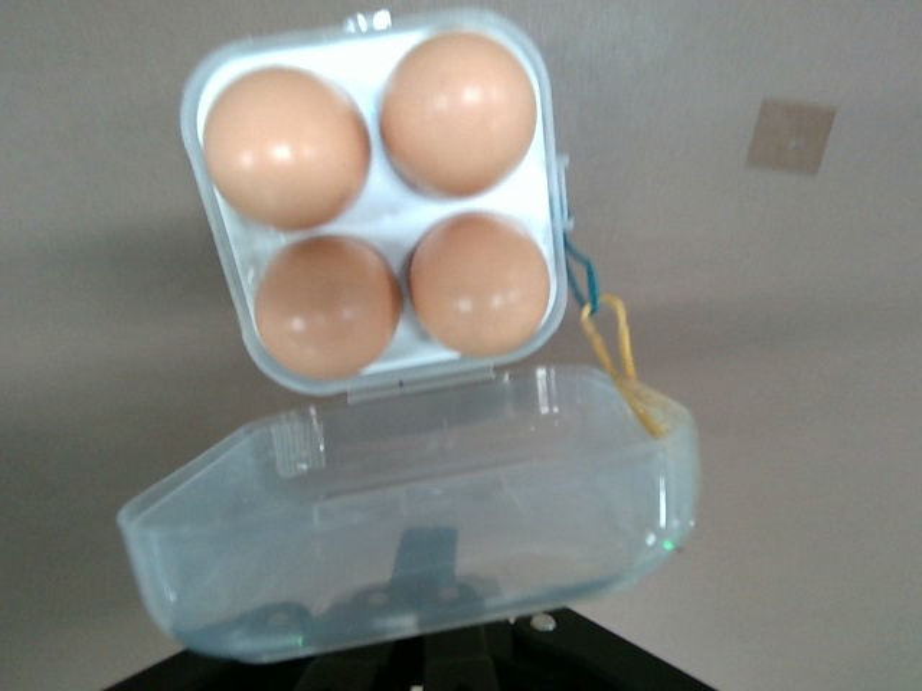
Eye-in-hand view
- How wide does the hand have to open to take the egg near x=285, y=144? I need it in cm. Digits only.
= 4.1
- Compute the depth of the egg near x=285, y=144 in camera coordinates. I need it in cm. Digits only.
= 13.5
